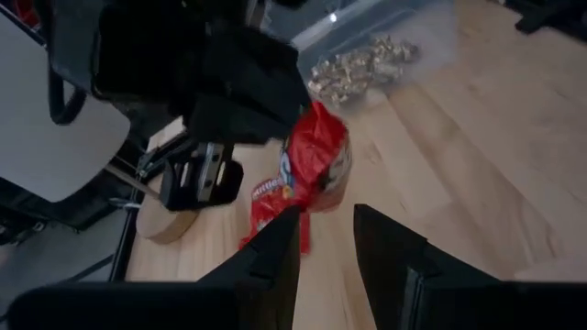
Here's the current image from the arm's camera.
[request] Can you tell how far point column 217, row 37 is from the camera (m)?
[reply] around 0.153 metres
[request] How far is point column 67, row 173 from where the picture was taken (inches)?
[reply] around 14.7 inches
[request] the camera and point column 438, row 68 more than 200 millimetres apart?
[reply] yes
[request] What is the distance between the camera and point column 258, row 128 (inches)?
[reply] around 6.2 inches
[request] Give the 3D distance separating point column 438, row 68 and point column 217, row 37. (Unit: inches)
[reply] around 14.2 inches
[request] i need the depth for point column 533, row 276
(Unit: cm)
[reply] around 23.4 centimetres
